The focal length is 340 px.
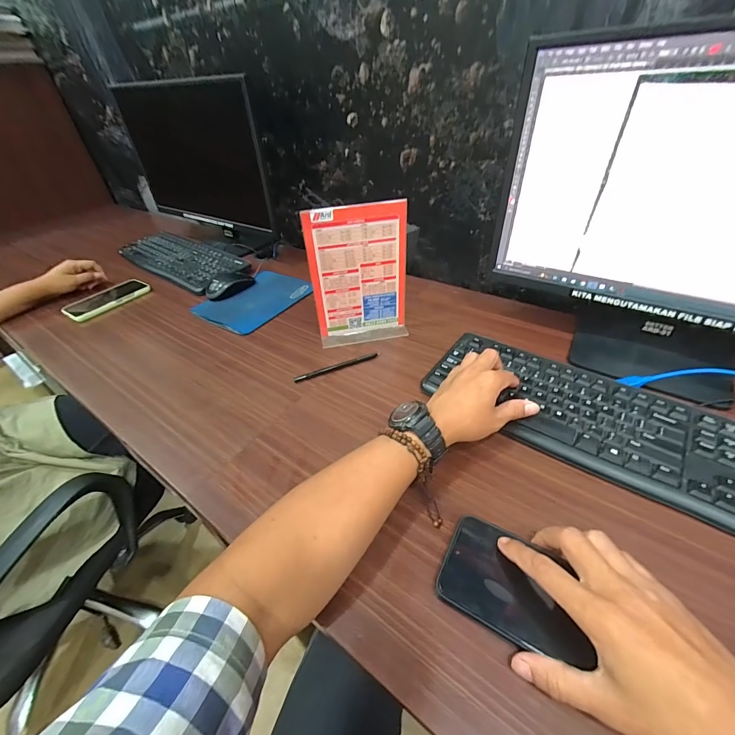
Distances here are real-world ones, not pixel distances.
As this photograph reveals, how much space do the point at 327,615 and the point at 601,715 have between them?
0.644ft

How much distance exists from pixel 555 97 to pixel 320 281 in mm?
371

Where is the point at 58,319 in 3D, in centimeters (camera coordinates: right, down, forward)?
(-67.4, -10.6, 73.7)

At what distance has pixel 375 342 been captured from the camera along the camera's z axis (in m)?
0.579

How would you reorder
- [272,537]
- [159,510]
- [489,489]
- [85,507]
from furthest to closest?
[159,510] > [85,507] > [489,489] > [272,537]

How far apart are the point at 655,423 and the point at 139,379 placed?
720 millimetres

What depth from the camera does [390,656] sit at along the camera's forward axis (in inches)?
10.62

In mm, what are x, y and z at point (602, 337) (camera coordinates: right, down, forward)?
(349, -44, 502)

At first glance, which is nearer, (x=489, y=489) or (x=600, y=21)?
(x=489, y=489)

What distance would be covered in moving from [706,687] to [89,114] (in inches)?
81.16

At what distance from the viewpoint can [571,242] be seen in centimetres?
47.0

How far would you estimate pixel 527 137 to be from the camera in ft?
1.425

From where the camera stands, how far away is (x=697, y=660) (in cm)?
20.0

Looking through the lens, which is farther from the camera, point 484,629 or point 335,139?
point 335,139

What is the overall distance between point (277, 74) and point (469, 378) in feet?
2.560

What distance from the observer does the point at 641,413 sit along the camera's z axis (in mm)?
400

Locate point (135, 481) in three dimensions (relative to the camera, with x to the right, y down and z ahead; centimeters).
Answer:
(-51.6, 25.4, 75.0)

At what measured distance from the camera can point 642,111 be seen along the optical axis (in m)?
0.366

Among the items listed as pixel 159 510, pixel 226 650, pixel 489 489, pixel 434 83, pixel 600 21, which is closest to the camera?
pixel 226 650

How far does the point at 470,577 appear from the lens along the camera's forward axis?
0.294 m

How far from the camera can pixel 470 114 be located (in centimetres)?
55.2

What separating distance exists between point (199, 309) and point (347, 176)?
431 millimetres

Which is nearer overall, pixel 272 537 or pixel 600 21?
pixel 272 537
